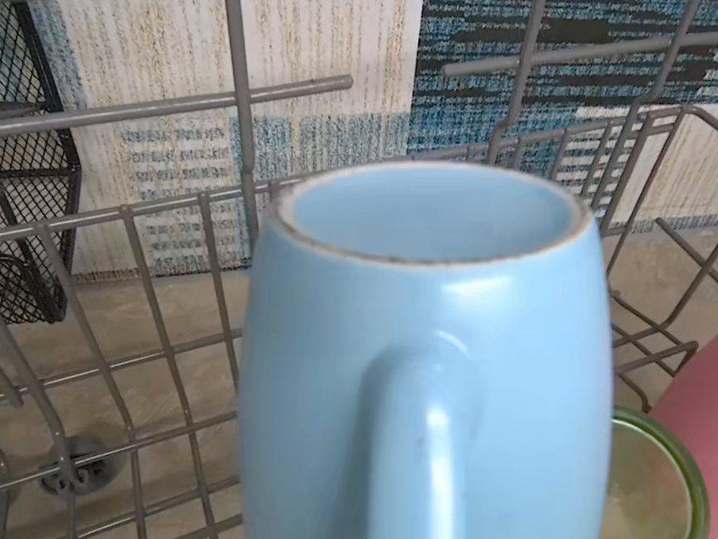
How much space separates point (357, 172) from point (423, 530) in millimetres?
68

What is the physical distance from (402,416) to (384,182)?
0.055m

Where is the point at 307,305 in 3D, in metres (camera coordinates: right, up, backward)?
(-0.007, -0.005, -0.083)

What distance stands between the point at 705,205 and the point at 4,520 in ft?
2.024

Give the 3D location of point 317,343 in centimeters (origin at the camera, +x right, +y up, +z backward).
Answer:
(-0.6, -1.0, -8.2)

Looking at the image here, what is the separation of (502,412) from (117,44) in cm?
35.8

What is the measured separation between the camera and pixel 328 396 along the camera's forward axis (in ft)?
0.271

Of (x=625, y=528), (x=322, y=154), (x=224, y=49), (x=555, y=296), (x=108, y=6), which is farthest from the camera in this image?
(x=322, y=154)

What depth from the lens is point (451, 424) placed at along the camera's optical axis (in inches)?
2.79

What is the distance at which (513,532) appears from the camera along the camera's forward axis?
0.280 ft

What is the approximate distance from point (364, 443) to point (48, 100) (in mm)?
334

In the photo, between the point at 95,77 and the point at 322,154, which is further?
the point at 322,154

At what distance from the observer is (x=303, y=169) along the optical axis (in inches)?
17.27

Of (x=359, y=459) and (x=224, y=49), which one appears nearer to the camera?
(x=359, y=459)

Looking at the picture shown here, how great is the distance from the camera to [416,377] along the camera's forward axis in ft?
0.238

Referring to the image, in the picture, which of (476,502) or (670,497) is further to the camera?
(670,497)

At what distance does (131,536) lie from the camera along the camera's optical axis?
29.5 cm

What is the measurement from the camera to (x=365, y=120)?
0.427m

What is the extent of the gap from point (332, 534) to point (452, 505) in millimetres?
26

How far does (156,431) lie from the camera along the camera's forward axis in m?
0.344

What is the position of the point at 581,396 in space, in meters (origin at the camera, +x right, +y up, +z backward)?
(0.036, -0.019, -0.086)

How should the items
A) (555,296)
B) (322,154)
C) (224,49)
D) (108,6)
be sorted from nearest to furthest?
(555,296), (108,6), (224,49), (322,154)

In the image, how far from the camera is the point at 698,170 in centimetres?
52.2
